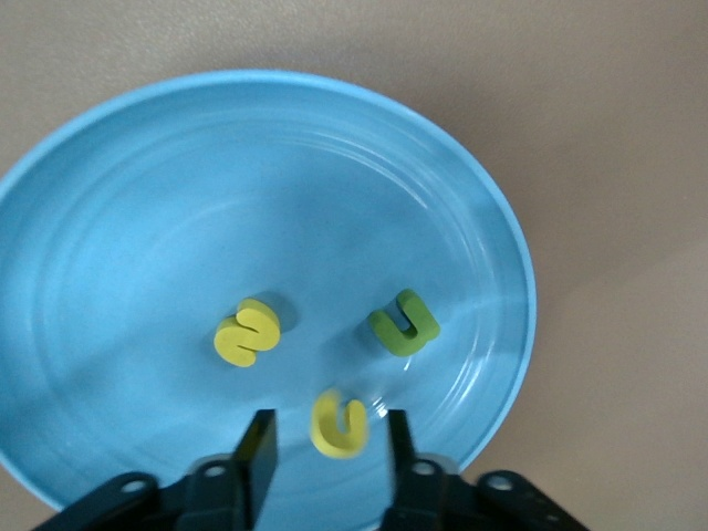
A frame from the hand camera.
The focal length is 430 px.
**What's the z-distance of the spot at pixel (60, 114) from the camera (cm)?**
approximately 13.3 centimeters

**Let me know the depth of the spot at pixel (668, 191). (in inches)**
approximately 7.2 inches

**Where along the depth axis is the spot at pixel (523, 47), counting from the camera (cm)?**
approximately 15.0 centimeters

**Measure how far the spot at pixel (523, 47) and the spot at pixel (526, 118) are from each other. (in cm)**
approximately 2.5 centimeters

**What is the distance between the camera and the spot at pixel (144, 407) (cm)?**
approximately 17.3 centimeters

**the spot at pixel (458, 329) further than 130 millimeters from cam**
yes

